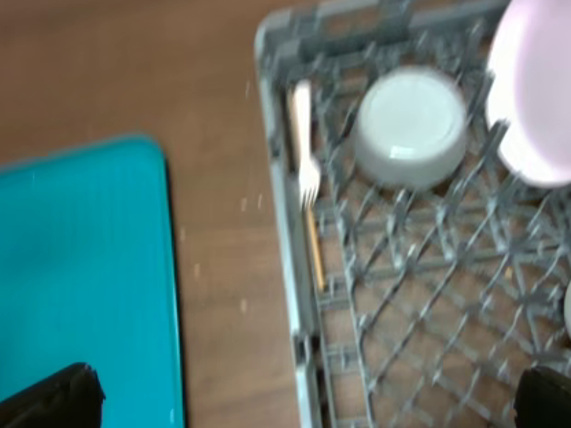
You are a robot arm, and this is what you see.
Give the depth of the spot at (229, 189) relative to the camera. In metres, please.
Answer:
Around 0.543 m.
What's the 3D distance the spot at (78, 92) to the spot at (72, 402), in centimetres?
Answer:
64.5 cm or so.
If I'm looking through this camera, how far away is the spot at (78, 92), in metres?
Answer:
The spot at (78, 92) sits about 0.643 m away.
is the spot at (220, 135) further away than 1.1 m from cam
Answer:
No.
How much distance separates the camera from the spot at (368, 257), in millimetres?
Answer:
Looks like 470 mm.
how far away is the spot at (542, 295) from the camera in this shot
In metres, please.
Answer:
I'd estimate 0.410 m.
